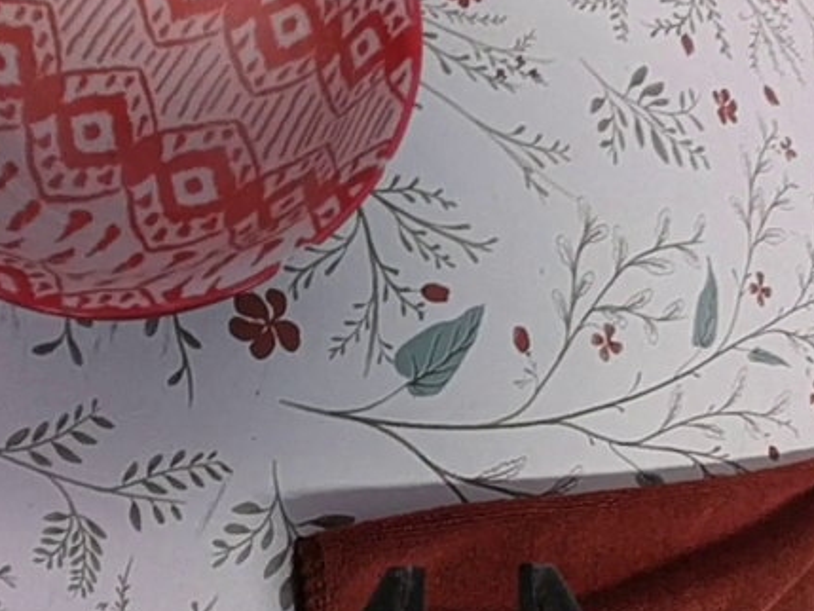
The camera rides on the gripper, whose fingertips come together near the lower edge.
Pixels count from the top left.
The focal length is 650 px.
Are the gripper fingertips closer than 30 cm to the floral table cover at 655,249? yes
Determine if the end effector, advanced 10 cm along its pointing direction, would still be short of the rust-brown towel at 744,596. no
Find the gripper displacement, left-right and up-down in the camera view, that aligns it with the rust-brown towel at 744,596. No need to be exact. right by 10 cm, down by 12 cm
